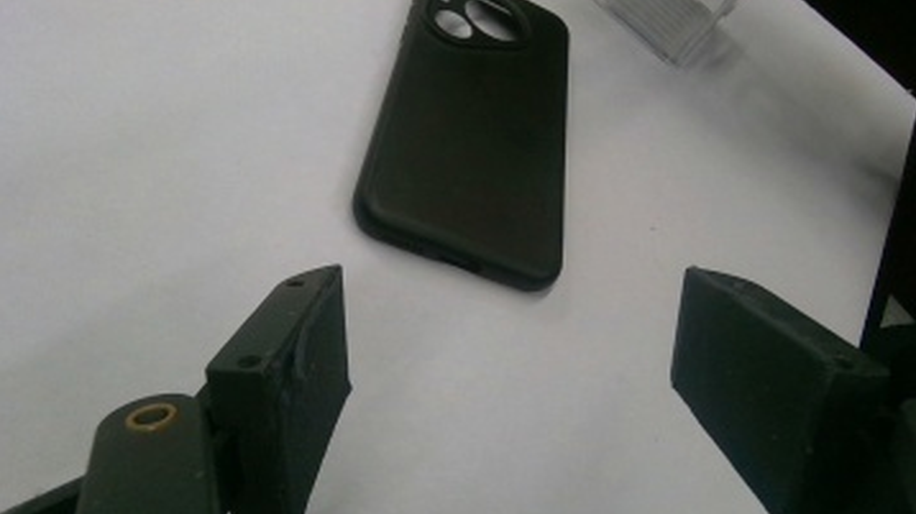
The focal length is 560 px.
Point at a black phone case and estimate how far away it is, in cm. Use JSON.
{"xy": [461, 182], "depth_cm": 20.0}
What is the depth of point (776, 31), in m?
0.40
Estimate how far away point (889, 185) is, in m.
0.36
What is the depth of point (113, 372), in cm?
13.9
